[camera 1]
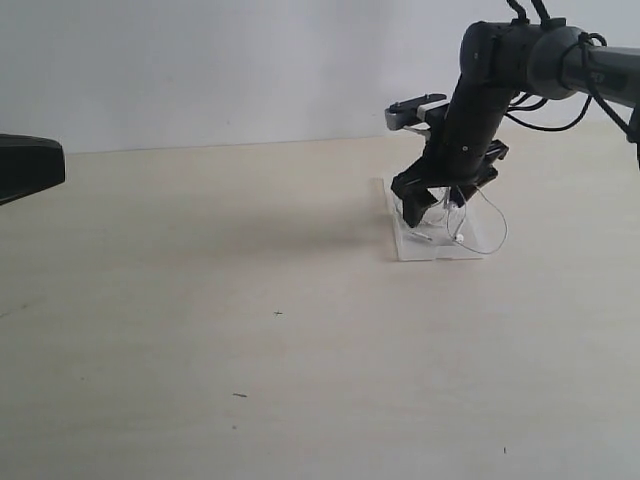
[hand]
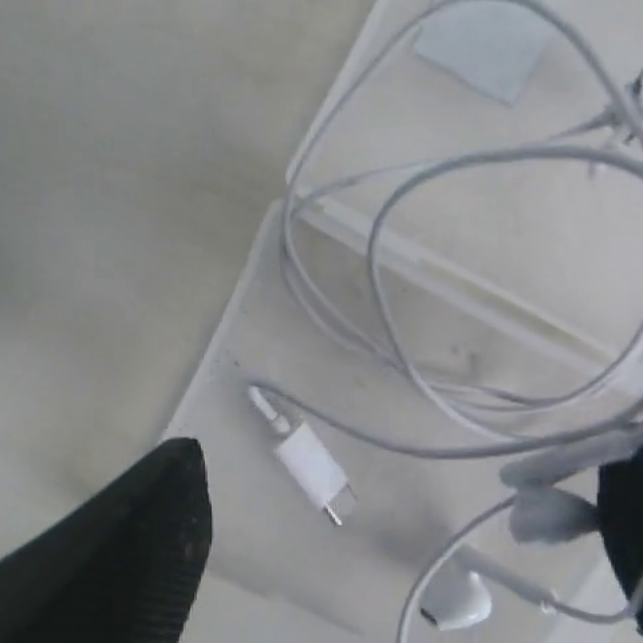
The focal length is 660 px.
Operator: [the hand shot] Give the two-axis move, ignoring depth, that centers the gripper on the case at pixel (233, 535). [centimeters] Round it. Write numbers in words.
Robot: Left: four centimetres, down: four centimetres
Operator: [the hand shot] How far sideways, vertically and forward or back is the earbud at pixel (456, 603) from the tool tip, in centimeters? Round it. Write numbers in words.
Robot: Right: one centimetre, down: five centimetres, forward: three centimetres
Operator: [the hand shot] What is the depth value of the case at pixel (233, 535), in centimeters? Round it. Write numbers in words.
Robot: Sixteen centimetres
